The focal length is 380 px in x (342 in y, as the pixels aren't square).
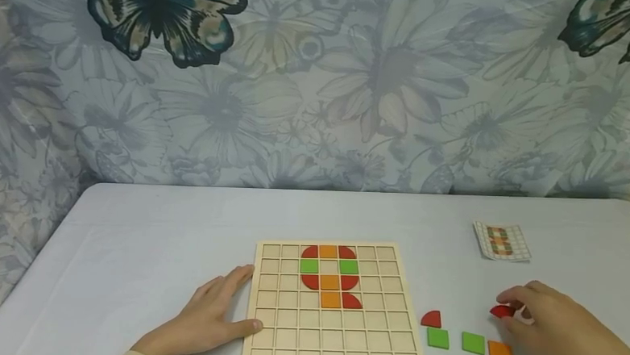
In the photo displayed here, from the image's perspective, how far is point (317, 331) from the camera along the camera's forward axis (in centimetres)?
48.6

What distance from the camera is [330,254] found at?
0.58 metres

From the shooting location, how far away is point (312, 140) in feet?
2.18

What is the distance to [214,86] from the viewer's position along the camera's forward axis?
0.56 metres

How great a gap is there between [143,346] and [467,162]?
580 mm

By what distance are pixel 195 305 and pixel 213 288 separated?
0.04 meters

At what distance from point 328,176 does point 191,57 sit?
337 mm

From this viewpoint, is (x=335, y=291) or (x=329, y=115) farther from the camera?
(x=329, y=115)

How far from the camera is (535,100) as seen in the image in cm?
57.1

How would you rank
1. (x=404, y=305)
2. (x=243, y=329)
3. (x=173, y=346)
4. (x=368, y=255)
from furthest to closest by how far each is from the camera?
(x=368, y=255) → (x=404, y=305) → (x=243, y=329) → (x=173, y=346)

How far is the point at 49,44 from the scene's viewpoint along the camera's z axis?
0.52 meters

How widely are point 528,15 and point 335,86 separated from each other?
0.846 feet

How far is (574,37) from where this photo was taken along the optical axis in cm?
50.5

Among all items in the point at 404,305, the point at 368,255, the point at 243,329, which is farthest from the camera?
the point at 368,255

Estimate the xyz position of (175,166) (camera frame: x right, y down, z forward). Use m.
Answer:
(-0.258, -0.023, 0.680)

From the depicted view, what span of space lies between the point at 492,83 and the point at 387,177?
23.8 cm

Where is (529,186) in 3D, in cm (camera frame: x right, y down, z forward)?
(40.0, 1.8, 73.4)

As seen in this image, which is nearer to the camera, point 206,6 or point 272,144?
point 206,6

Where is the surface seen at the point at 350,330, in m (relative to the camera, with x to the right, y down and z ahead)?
(0.045, 0.221, 0.488)

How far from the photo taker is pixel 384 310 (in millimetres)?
512

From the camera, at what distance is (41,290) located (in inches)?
20.18

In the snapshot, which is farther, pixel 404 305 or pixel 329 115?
pixel 329 115

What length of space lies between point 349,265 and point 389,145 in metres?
0.23
